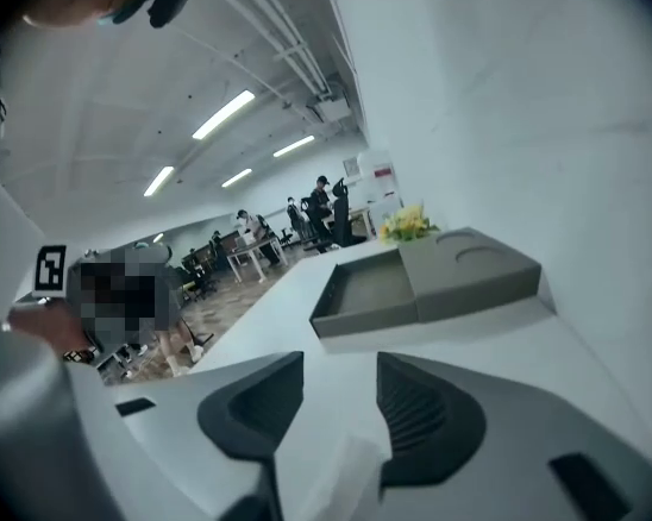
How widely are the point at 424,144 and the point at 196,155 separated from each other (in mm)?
4850

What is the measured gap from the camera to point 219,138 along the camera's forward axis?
10.469 ft

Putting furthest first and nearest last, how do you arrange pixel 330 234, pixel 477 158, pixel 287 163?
pixel 287 163
pixel 330 234
pixel 477 158

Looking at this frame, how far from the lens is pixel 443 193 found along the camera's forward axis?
45.5 cm

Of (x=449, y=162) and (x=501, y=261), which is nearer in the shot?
(x=501, y=261)

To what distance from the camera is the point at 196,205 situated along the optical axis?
4701 millimetres

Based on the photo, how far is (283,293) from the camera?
56.6cm

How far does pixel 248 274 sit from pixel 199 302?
137.6 centimetres

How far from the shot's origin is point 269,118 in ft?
10.494

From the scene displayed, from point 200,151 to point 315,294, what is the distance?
15.647 ft

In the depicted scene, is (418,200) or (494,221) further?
(418,200)

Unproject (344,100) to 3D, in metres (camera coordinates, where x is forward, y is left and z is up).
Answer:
(2.585, -0.268, 2.879)

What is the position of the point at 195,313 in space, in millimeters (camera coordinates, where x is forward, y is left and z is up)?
(3128, 2622, -1036)

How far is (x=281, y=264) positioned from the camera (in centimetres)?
421.7

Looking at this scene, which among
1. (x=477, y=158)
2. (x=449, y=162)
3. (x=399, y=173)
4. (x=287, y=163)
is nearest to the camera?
(x=477, y=158)

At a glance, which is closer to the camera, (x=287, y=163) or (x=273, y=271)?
(x=273, y=271)

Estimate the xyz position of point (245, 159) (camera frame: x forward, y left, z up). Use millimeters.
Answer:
(4637, 2360, 2894)

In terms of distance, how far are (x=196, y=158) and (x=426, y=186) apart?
501.0cm

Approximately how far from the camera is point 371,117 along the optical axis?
1.519m

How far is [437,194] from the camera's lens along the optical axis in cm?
50.9

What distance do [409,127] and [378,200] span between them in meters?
0.946

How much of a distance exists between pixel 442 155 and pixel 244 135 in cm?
461.0

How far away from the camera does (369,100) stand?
122.1 cm
